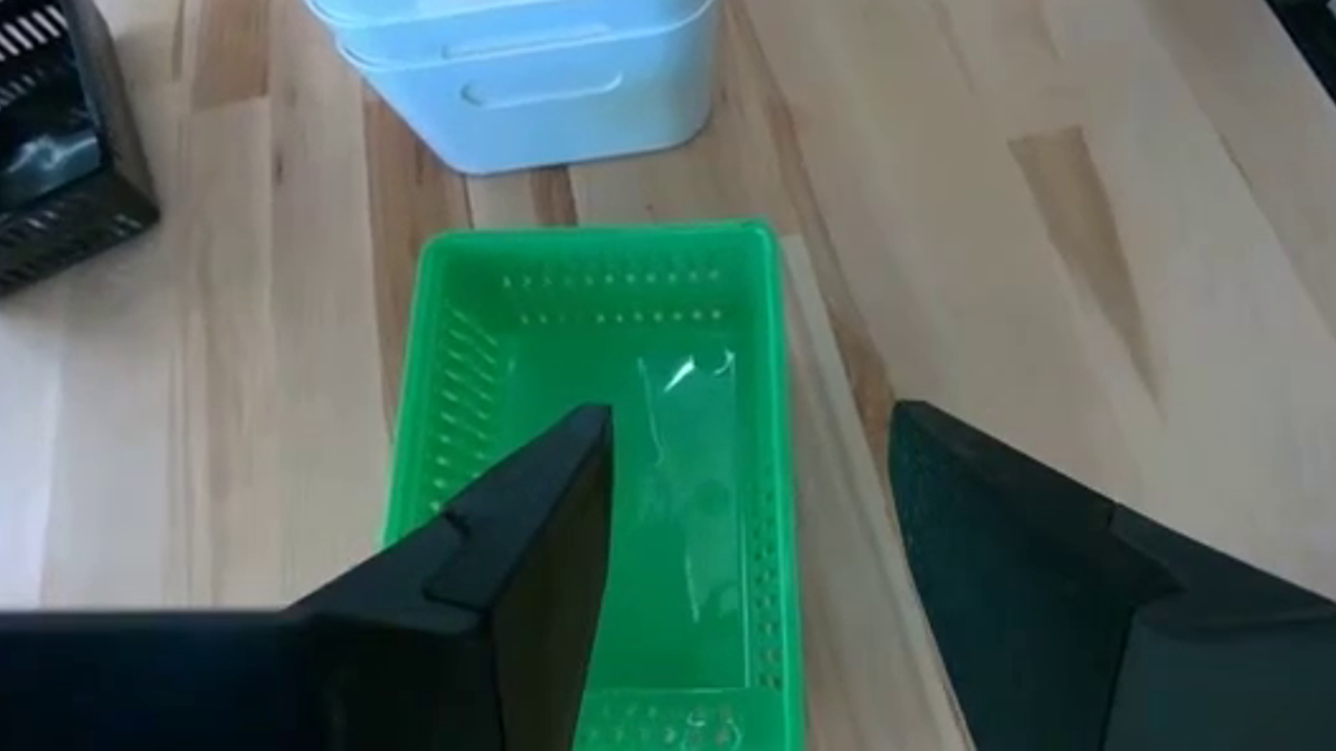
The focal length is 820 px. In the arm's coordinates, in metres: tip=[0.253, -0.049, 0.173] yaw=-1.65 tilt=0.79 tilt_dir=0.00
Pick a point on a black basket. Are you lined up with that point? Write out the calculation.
Black basket: pixel (8, 166)
Spot straight below the gripper: (768, 564)
Offset right in the picture ≈ -0.341 m
Offset up in the picture ≈ 0.188 m
Picture right, in the arm's axes = (cos(yaw), sin(yaw)) = (cos(-1.65), sin(-1.65)) = (-0.079, -0.997)
Picture up, in the arm's axes = (-sin(yaw), cos(yaw)) = (0.997, -0.079)
Move = offset right × picture right + offset up × picture up = -0.341 × (-0.079, -0.997) + 0.188 × (0.997, -0.079) = (0.214, 0.325) m
Goal = tip + move = (0.253, -0.049) + (0.214, 0.325) = (0.467, 0.276) m
Length of the move = √(0.214² + 0.325²) = 0.389 m
Lined up (within 0.02 m)? 0.389 ≥ 0.02, so no
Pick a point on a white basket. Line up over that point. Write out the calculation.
White basket: pixel (594, 100)
Spot straight below the gripper: (768, 564)
Offset right in the picture ≈ -0.057 m
Offset up in the picture ≈ 0.169 m
Picture right, in the arm's axes = (cos(yaw), sin(yaw)) = (cos(-1.65), sin(-1.65)) = (-0.079, -0.997)
Picture up, in the arm's axes = (-sin(yaw), cos(yaw)) = (0.997, -0.079)
Move = offset right × picture right + offset up × picture up = -0.057 × (-0.079, -0.997) + 0.169 × (0.997, -0.079) = (0.173, 0.043) m
Goal = tip + move = (0.253, -0.049) + (0.173, 0.043) = (0.426, -0.006) m
Length of the move = √(0.173² + 0.043²) = 0.178 m
Already lined up (within 0.02 m)? 0.178 ≥ 0.02, so no
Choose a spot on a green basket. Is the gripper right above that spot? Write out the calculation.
Green basket: pixel (622, 318)
Spot straight below the gripper: (768, 564)
Offset right in the picture ≈ -0.048 m
Offset up in the picture ≈ 0.091 m
Picture right, in the arm's axes = (cos(yaw), sin(yaw)) = (cos(-1.65), sin(-1.65)) = (-0.079, -0.997)
Picture up, in the arm's axes = (-sin(yaw), cos(yaw)) = (0.997, -0.079)
Move = offset right × picture right + offset up × picture up = -0.048 × (-0.079, -0.997) + 0.091 × (0.997, -0.079) = (0.095, 0.041) m
Goal = tip + move = (0.253, -0.049) + (0.095, 0.041) = (0.348, -0.008) m
Length of the move = √(0.095² + 0.041²) = 0.103 m
Lined up (within 0.02 m)? 0.103 ≥ 0.02, so no
